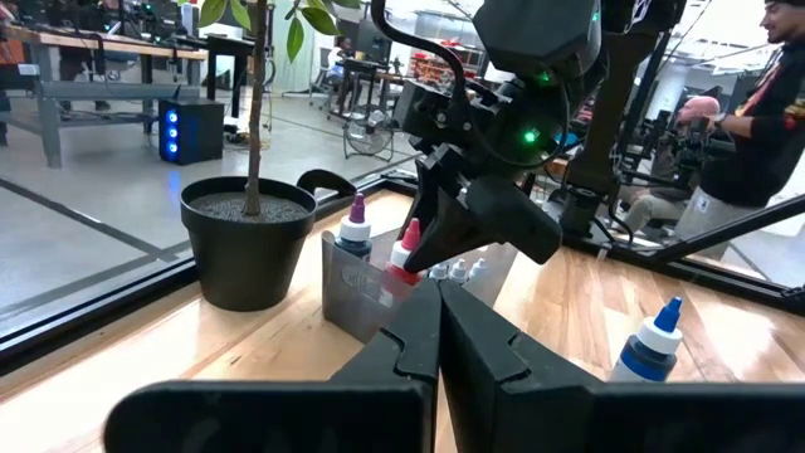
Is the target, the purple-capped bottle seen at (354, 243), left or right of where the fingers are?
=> left
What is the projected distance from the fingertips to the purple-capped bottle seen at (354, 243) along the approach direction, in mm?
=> 239 mm
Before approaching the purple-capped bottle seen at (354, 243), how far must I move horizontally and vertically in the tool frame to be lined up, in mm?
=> 57 mm left, 78 mm down
